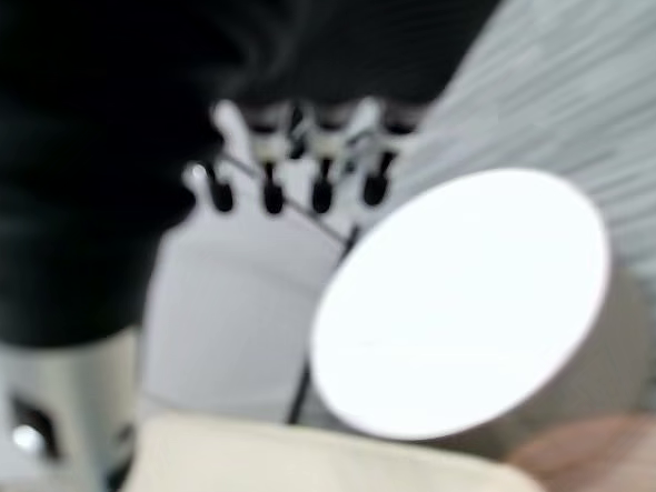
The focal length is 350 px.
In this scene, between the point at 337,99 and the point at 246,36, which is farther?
the point at 337,99

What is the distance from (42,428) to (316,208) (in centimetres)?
12.1

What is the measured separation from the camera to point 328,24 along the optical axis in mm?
69

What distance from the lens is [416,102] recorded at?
0.305 ft

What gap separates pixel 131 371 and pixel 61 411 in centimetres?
1.3

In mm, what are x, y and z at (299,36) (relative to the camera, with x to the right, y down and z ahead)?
(-5, -38, 66)

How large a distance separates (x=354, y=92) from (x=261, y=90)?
2.2 centimetres

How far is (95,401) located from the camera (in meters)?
0.060

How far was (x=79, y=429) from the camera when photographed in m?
0.062

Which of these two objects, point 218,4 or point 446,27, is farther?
point 446,27

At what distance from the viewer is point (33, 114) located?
0.043 m

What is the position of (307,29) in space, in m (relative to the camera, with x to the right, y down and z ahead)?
(-0.004, -0.040, 0.067)

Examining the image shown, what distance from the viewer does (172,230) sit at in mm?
59

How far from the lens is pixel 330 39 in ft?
0.237

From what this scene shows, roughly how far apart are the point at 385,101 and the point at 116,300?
77 millimetres

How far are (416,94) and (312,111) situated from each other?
28mm

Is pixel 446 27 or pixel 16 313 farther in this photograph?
pixel 446 27

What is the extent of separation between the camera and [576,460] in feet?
0.907

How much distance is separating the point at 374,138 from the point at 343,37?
0.173ft

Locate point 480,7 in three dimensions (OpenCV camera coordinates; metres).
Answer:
(0.029, -0.046, 0.072)

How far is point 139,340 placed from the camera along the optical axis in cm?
6.4
